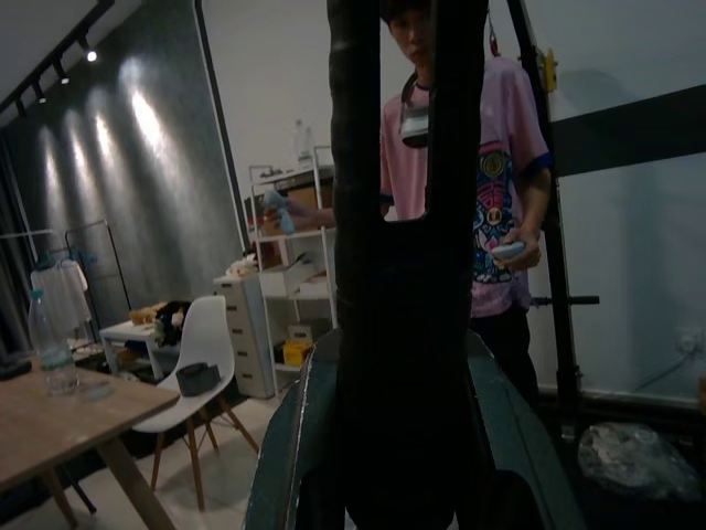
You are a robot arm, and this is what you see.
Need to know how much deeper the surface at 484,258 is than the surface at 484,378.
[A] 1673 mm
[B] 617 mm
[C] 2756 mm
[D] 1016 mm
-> D
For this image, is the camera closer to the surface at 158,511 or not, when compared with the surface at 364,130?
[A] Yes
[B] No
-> B
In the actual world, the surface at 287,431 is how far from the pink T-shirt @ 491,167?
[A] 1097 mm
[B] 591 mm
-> A
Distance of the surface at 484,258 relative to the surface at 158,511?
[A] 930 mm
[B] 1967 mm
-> A
